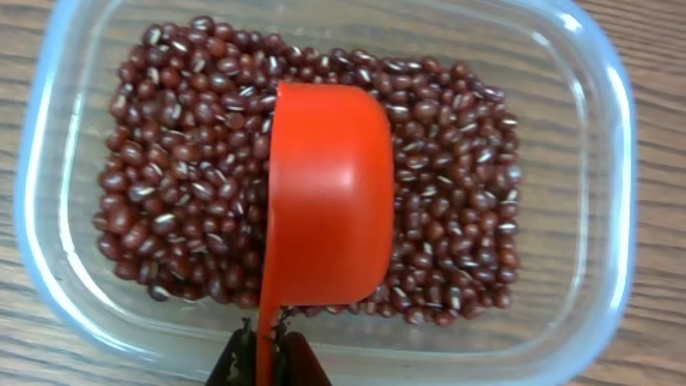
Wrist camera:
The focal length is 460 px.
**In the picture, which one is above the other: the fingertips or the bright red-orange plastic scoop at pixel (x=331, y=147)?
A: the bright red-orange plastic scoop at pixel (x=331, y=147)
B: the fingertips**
A: the bright red-orange plastic scoop at pixel (x=331, y=147)

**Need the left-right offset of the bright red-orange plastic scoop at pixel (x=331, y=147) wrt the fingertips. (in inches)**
right 0.4 in

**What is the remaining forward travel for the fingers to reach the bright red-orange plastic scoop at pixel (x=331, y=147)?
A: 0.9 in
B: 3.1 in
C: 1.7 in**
A: 0.9 in

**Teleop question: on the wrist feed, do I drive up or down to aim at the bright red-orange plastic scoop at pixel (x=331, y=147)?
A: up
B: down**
A: up

